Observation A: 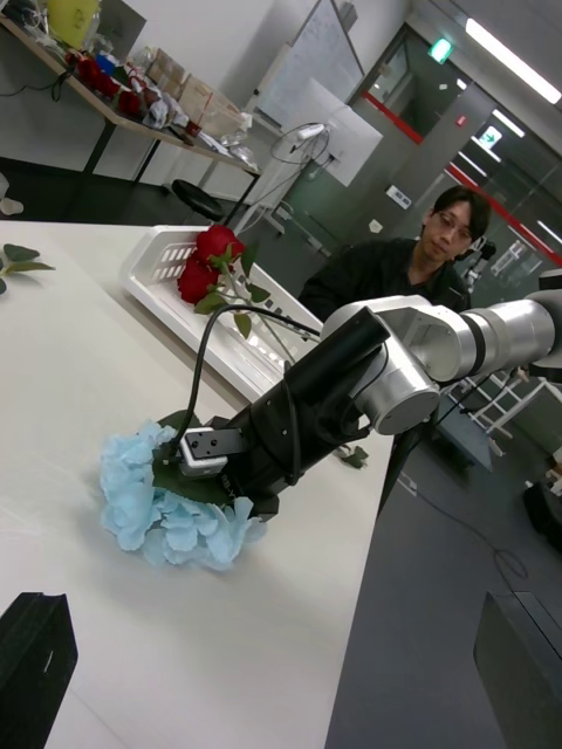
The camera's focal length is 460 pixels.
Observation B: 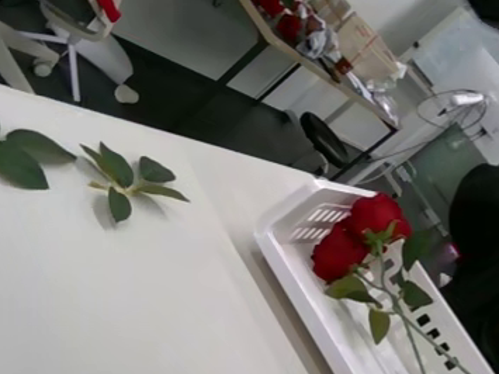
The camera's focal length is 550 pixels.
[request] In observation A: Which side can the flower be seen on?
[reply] left
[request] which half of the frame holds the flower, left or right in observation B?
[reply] right
